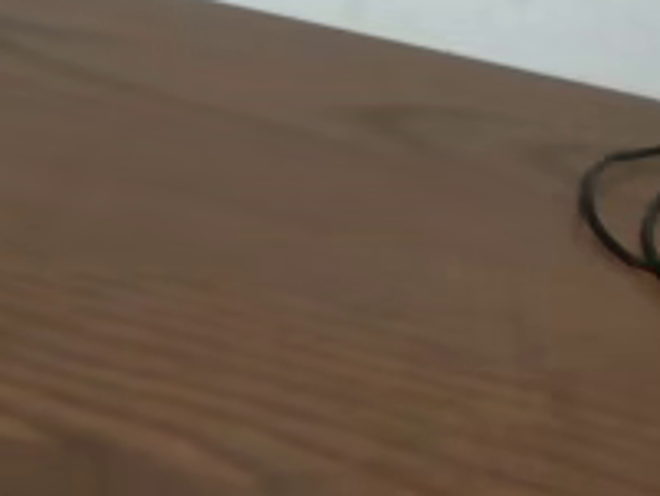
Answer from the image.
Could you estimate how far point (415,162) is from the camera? ~50.3 cm
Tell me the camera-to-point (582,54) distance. ~59.7 cm
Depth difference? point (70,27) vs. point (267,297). ~16.1 cm
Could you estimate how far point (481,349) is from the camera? ~39.5 cm
